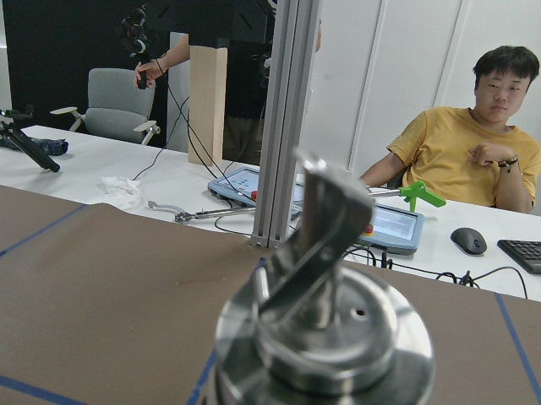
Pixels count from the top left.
farther target (the spot at pixel x=378, y=215, the spot at pixel x=95, y=245) = The spot at pixel x=378, y=215
depth order the spot at pixel x=477, y=192 vs the spot at pixel x=100, y=232 - farther = The spot at pixel x=477, y=192
more distant of the spot at pixel x=509, y=286 / the spot at pixel x=462, y=215 = The spot at pixel x=462, y=215
the spot at pixel x=100, y=232 to the spot at pixel x=477, y=192 straight line = 134.4 cm
the spot at pixel x=215, y=193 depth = 116.4 cm
the spot at pixel x=95, y=245 → the spot at pixel x=462, y=215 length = 104.7 cm
estimated 3D distance, the spot at pixel x=378, y=215 to the spot at pixel x=509, y=286 = 35.1 cm
